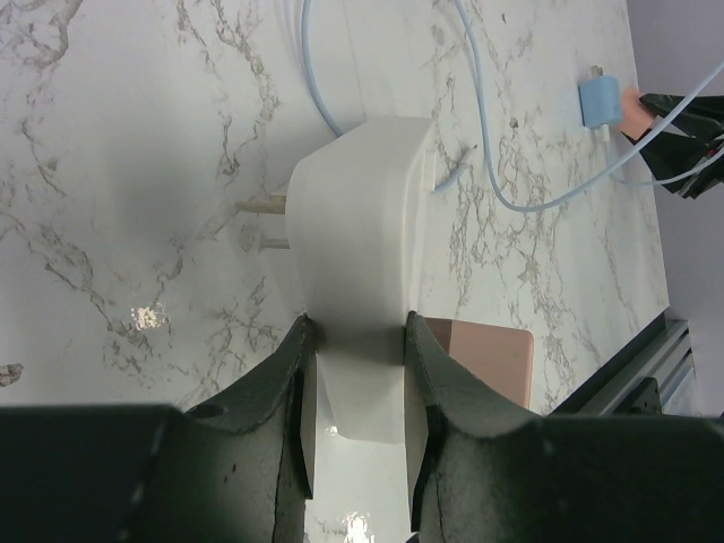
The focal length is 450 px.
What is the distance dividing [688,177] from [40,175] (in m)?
0.520

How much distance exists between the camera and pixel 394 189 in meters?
0.107

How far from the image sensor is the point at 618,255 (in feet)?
1.560

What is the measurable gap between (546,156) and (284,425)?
0.368m

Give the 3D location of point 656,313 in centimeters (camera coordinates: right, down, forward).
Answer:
(36.2, 5.1, 55.3)

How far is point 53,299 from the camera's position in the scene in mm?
137

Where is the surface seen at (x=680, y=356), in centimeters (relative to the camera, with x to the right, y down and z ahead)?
(43.0, 11.5, 60.4)

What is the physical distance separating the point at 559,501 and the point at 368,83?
23.7 centimetres

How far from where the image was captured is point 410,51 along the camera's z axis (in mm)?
263

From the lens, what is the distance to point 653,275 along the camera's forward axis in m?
0.557

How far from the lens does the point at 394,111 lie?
249 millimetres

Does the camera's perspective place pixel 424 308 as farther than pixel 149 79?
Yes

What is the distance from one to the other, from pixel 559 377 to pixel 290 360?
31.8 centimetres

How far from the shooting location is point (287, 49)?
0.203 metres

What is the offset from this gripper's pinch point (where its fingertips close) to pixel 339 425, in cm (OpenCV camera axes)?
(-1.0, 4.2, 2.7)

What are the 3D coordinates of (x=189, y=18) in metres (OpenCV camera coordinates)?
(-0.070, -0.100, 0.173)

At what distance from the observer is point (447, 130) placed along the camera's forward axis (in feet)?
0.926

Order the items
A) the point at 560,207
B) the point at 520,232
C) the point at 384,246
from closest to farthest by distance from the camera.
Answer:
the point at 384,246, the point at 520,232, the point at 560,207

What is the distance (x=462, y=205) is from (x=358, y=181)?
0.190m

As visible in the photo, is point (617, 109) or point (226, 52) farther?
point (617, 109)

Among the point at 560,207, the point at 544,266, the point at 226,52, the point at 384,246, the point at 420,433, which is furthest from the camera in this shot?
the point at 560,207

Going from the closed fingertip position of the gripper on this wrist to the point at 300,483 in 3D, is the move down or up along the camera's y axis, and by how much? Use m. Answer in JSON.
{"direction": "down", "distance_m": 0.022}

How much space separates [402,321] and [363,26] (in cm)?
18.4

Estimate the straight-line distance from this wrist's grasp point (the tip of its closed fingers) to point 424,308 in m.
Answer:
0.110

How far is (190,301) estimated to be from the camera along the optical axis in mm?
165

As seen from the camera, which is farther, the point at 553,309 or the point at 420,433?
the point at 553,309

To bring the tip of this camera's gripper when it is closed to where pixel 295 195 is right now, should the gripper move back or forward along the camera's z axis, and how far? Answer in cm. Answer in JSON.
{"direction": "back", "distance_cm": 3.9}
